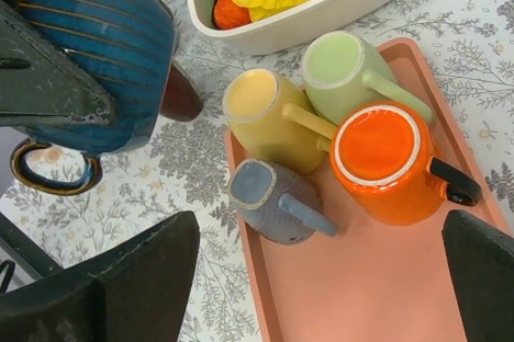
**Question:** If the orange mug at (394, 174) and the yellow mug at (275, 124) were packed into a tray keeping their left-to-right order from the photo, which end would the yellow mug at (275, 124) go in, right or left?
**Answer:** left

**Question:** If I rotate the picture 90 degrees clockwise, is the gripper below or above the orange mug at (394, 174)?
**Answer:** above

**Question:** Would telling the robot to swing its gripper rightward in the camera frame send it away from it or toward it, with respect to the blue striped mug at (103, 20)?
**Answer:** away from it

